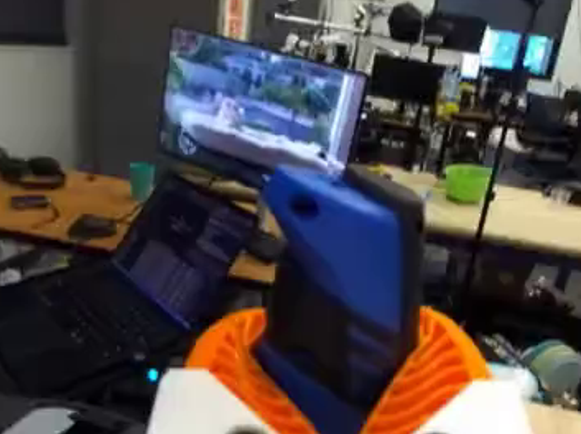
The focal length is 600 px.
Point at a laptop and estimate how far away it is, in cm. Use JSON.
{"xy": [101, 316], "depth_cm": 96.3}
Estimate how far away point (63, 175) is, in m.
2.01
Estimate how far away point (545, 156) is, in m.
6.07
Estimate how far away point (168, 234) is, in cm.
104.9
